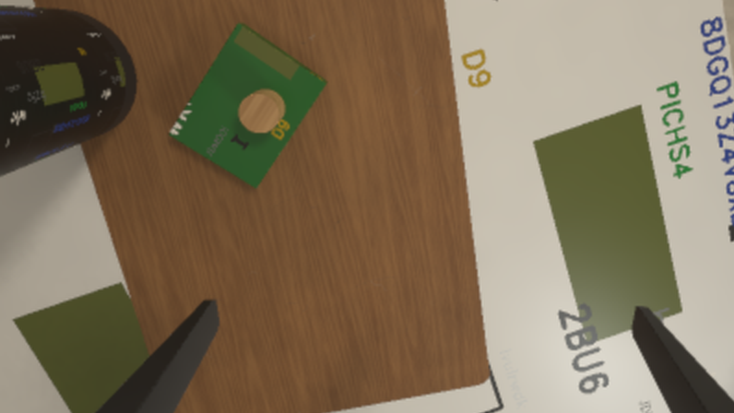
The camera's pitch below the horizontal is 72 degrees.
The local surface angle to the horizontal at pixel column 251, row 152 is 0 degrees.
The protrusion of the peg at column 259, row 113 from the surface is 22 mm.
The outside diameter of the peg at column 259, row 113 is 20 mm.
